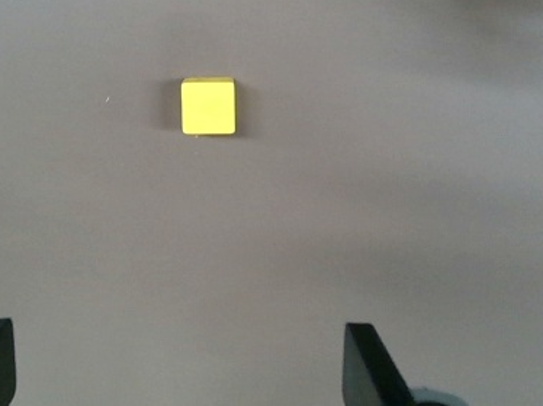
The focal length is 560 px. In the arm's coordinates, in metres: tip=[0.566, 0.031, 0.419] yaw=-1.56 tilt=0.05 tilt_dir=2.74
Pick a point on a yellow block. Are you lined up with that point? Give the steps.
Yellow block: at (209, 115)
Going straight down, the gripper lands at: (214, 131)
Error right in the image ~ -0.004 m
Error up in the image ~ 0.015 m
Image right, in the arm's axes = (cos(yaw), sin(yaw)) = (cos(-1.56), sin(-1.56)) = (0.011, -1.000)
Image up, in the arm's axes = (-sin(yaw), cos(yaw)) = (1.000, 0.011)
Move = error right * image right + error up * image up = -0.004 * (0.011, -1.000) + 0.015 * (1.000, 0.011) = (0.015, 0.004) m
Target = tip + move = (0.566, 0.031) + (0.015, 0.004) = (0.581, 0.035) m
Length of the move = sqrt(0.015**2 + 0.004**2) = 0.016 m
Lined up (within 0.02 m)? 0.016 < 0.02, so yes
